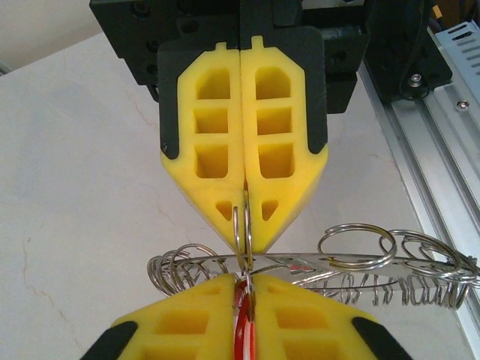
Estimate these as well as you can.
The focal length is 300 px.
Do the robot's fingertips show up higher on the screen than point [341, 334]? yes
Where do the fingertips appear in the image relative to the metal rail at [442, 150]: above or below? below
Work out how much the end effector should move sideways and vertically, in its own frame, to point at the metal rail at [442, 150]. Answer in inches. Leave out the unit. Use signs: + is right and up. [7.5, -0.9]
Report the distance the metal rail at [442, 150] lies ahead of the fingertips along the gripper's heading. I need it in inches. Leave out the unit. 7.7
